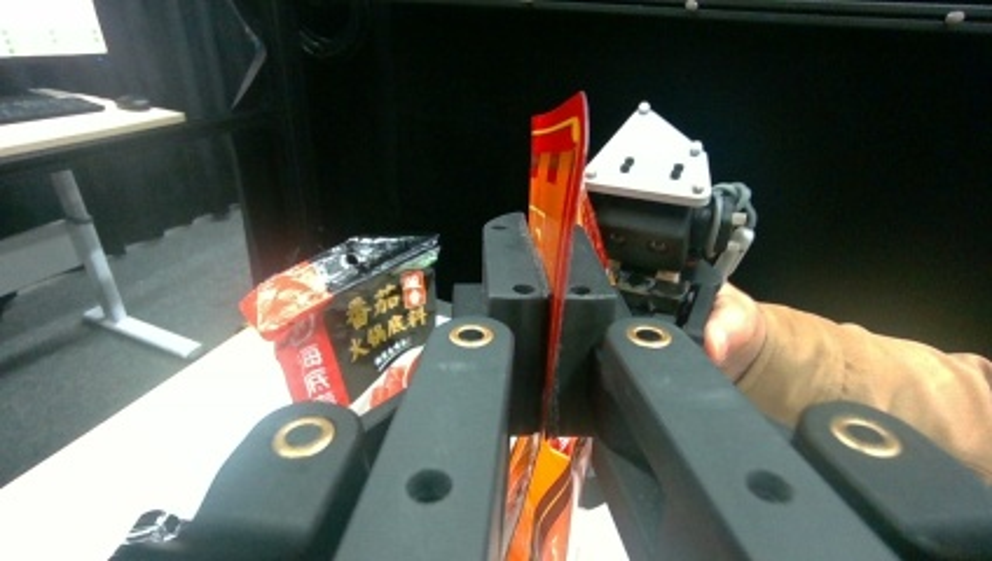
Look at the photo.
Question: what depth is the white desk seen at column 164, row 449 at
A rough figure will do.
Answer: Depth: 456 mm.

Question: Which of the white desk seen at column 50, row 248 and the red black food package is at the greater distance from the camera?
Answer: the white desk

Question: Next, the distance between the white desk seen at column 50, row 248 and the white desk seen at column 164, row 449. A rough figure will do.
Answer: Roughly 1488 mm.

